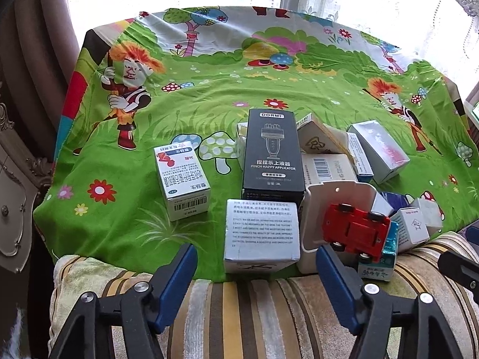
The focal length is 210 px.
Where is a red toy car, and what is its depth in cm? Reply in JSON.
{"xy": [351, 229], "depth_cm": 14.3}
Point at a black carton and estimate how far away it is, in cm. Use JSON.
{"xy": [273, 176], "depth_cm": 12.6}
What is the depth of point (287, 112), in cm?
16.4
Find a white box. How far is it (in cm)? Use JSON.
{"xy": [184, 184], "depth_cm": 17.3}
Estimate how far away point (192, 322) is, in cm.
10.2
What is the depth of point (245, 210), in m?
0.115
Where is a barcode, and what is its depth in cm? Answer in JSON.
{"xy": [201, 200], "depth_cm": 18.2}
